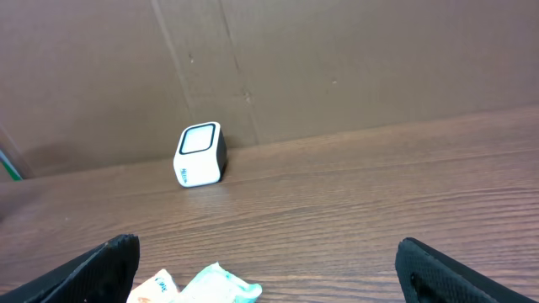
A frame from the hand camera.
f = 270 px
1. Quick sanity check: is the pale green packet at x=216, y=286 closer than 14 cm to the end effector tips? (Y/N)
N
